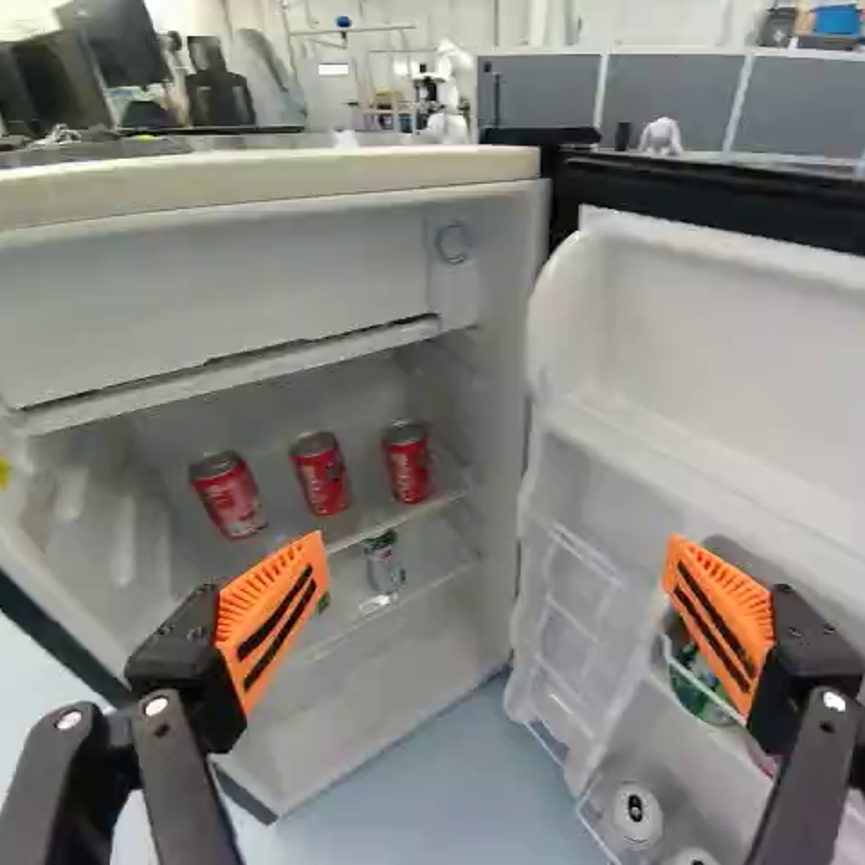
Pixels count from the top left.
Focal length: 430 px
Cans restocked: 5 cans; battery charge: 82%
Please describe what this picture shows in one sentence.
The picture shows an open white refrigerator holding several drink cans, viewed from between two orange gripper fingers in an indoor workspace.
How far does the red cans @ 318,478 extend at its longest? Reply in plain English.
Around 11.1 centimetres long.
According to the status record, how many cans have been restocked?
The record states that 5 cans have been restocked.
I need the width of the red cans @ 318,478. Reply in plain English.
About 5.4 centimetres, judging by the image.
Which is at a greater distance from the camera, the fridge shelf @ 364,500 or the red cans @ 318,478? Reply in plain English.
My answer is the fridge shelf.
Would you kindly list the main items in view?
In view are an open refrigerator, red cans, other cans, orange gripper fingers and grey partition panels.
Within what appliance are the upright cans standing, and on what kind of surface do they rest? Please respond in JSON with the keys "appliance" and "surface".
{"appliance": "refrigerator", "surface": "shelf"}
